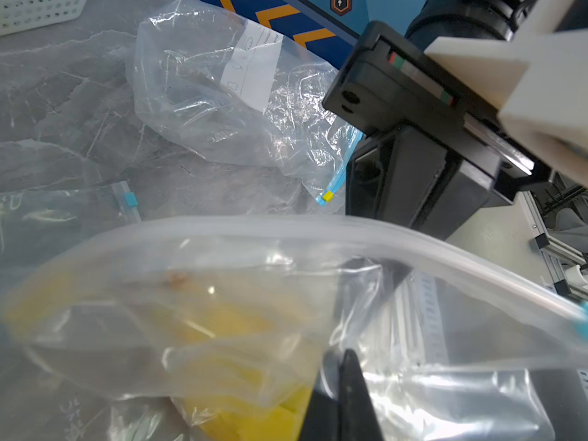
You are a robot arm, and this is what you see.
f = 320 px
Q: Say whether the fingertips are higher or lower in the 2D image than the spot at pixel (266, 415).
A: The fingertips are higher in the 2D image.
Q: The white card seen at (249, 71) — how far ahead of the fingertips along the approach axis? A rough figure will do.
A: About 12 in.
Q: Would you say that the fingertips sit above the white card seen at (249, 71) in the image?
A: No.
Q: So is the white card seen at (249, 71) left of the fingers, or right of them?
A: Pretty sure it's left.
